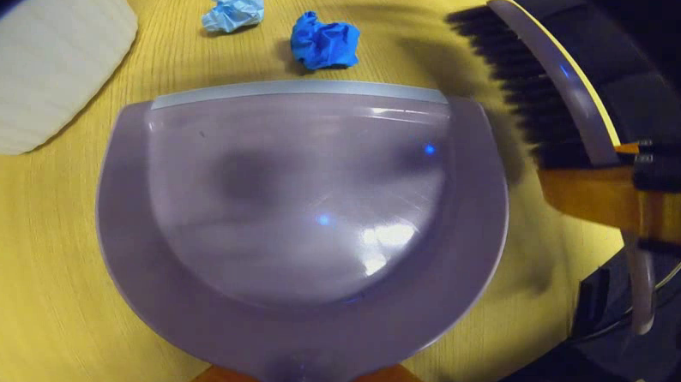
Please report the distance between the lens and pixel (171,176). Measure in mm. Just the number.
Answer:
132
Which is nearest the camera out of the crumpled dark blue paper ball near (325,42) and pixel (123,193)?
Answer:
pixel (123,193)
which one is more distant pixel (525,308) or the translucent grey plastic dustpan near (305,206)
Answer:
pixel (525,308)
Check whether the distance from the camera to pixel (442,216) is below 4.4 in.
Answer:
No.
